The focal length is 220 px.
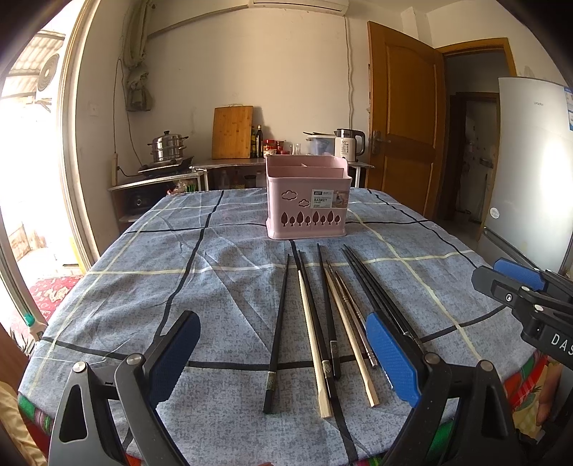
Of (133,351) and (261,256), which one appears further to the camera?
(261,256)

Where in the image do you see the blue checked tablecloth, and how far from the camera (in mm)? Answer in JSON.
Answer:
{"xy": [150, 283], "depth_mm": 269}

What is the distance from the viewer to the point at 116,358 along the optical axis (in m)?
0.154

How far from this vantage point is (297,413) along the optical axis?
0.134 metres

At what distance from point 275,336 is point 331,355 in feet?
0.185

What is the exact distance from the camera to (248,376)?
0.536ft

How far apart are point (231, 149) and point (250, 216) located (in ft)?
4.368

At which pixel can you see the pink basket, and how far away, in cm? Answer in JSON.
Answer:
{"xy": [306, 206], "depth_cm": 37.4}

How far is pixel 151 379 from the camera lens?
0.187 feet

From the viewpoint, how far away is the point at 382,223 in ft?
1.512

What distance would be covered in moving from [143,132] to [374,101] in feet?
6.088

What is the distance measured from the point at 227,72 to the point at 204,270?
70.83 inches

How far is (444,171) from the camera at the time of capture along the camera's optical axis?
153.2 cm

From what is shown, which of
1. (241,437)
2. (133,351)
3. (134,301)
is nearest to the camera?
(241,437)

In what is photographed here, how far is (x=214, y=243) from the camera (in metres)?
0.369

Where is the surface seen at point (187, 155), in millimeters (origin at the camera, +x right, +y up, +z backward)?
(-796, 792, -1579)

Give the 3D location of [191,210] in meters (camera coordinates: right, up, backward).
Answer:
(-0.239, 0.104, -0.526)

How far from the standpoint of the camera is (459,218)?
2.638m

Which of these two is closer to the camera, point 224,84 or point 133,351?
point 133,351
